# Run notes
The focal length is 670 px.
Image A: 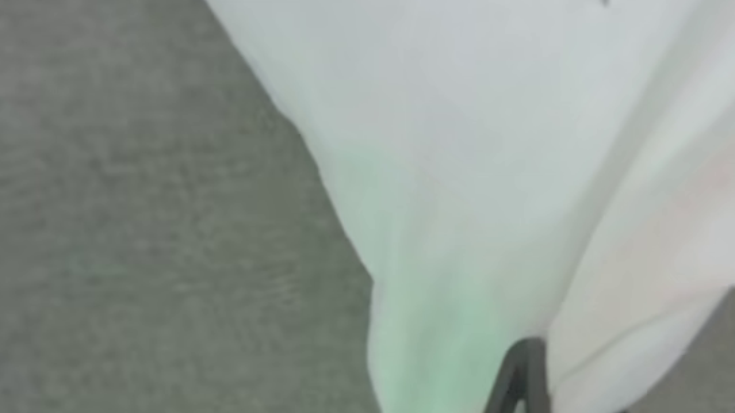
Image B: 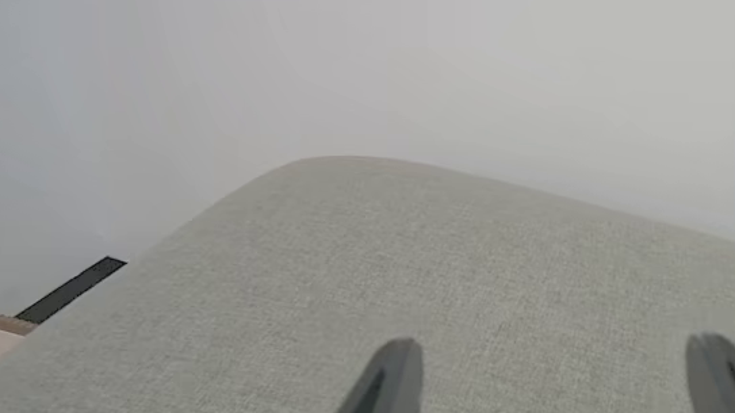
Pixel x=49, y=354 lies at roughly 317 millimetres from the camera.
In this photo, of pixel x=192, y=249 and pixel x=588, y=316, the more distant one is pixel x=192, y=249.
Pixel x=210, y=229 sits 404 millimetres from the camera.
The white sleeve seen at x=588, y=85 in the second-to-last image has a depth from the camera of 114 millimetres.
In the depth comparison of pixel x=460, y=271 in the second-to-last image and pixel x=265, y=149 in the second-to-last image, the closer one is pixel x=460, y=271 in the second-to-last image.
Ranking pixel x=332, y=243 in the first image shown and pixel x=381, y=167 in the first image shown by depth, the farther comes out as pixel x=332, y=243 in the first image shown.
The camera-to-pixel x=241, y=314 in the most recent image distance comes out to 335 millimetres.
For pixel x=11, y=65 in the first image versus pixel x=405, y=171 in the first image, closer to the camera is pixel x=405, y=171 in the first image.
